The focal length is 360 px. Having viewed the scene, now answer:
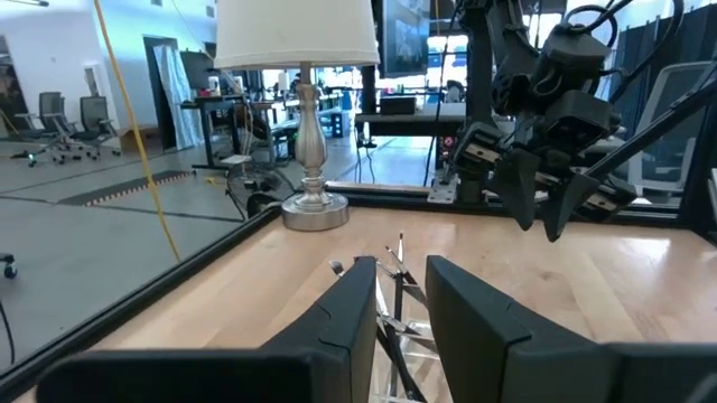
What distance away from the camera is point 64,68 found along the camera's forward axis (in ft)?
16.988

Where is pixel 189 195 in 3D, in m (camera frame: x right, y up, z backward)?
(-1.808, 0.103, -3.811)

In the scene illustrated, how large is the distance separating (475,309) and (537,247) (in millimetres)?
544

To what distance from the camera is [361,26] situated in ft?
1.773

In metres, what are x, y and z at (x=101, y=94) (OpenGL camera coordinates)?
(-3.892, 1.655, -5.376)

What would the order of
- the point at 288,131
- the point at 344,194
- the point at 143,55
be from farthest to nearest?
the point at 143,55 → the point at 288,131 → the point at 344,194

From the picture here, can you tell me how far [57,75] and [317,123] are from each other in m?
6.483

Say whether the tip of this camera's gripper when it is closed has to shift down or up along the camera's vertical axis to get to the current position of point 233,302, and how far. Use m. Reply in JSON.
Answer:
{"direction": "down", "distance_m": 0.099}

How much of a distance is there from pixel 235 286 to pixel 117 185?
177.64 inches

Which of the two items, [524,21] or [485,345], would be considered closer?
[485,345]

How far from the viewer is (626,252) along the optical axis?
528 mm

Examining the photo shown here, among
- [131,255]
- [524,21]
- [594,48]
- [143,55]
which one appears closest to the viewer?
[594,48]

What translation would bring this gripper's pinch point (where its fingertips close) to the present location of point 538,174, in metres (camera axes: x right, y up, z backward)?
(0.181, 0.053, -0.282)

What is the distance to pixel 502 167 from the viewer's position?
0.387 meters

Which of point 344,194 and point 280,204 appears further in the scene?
point 344,194

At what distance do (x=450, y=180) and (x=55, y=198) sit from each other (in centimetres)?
442.1

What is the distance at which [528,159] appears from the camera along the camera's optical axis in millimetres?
367

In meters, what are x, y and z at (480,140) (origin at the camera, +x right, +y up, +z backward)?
(0.127, 0.069, -0.388)

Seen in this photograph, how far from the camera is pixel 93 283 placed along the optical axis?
214.8cm

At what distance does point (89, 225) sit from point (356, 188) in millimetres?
3248

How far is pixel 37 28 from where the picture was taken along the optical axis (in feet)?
16.343

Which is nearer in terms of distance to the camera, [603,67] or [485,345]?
[485,345]

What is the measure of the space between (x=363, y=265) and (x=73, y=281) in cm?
276.3

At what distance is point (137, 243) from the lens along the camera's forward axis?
2.696 meters

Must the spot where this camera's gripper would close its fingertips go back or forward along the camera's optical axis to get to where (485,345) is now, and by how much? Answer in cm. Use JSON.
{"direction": "back", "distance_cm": 4.4}

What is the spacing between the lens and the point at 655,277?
463 millimetres

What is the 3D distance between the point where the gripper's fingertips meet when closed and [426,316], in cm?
31.9
